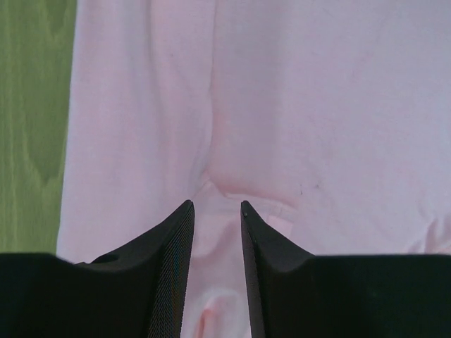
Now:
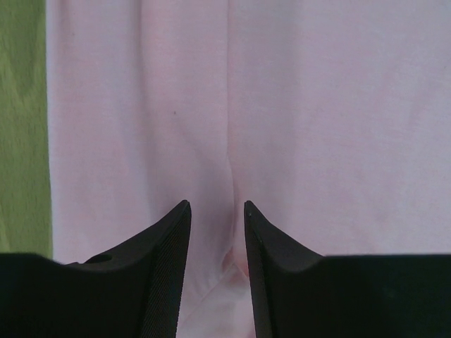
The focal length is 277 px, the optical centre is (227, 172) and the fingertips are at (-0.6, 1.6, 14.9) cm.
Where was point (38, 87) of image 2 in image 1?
[66, 28]
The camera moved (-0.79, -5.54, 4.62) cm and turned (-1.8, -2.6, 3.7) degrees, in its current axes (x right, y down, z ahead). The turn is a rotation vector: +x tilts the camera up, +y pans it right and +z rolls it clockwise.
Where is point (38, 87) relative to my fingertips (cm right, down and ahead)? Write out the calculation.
In image 1: (66, 28)
Lens distortion: small
With the camera's turn undone = (66, 28) rotated by (1.8, 2.6, -3.7) degrees = (71, 31)
Disparity in y = 31 - 87 = -56 px
Pixels from centre = 31 - 172 = -141 px
Depth = (focal length * move down - pixels from centre * move ahead) / disparity = (277 * (-5.54) - (-141) * 4.62) / (-56) = (-1534.58 - (-651.42)) / (-56) = -883.16 / (-56) = 15.8 cm
Right of the camera ~ -11.0 cm
Down from the camera ~ -4.9 cm
From the fingertips = (right, down, depth) - fingertips = (-11.0, -4.9, 15.8) - (-0.6, 1.6, 14.9) = (-10.4, -6.5, 0.9) cm
Between the fingers? no
